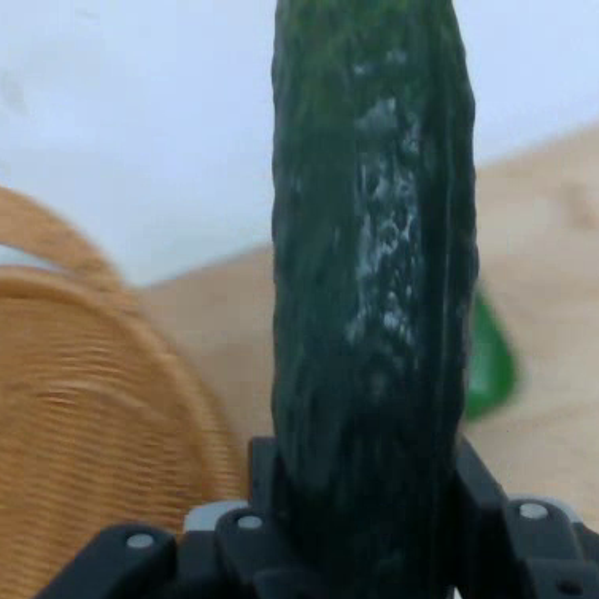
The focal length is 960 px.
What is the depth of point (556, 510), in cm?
15.0
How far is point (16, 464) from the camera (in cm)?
49.1
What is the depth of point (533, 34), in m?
0.454
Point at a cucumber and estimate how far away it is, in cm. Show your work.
Pixel: (372, 96)
Opposite edges: (275, 317), (467, 317)
Apparent size = 467 − 275 = 192 px
True size ≈ 3.0 cm
Depth = focal length × true size ÷ apparent size = 960 × 3.0 ÷ 192 = 15.0 cm
